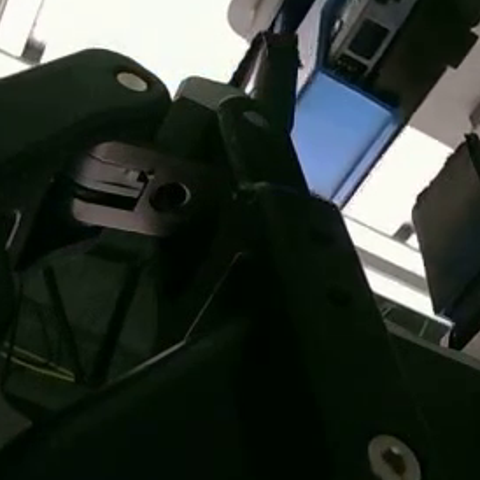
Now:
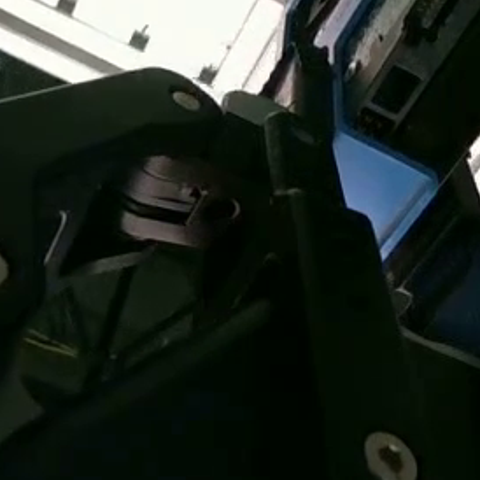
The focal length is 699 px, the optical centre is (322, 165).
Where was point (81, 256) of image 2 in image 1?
on the gripper
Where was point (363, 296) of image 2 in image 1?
on the gripper
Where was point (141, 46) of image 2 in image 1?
hidden
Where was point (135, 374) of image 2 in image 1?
on the gripper
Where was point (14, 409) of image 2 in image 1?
on the gripper
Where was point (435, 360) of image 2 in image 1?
on the gripper
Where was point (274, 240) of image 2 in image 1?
on the gripper
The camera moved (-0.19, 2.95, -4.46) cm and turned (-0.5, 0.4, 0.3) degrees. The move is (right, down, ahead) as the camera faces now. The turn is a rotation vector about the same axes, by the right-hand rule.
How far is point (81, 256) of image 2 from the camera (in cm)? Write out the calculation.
Same point in image 1: it moves with the camera, so can't triangulate
Estimated depth ~ 10.0 cm
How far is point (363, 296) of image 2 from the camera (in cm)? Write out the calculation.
Same point in image 1: it moves with the camera, so can't triangulate
Estimated depth ~ 8.2 cm
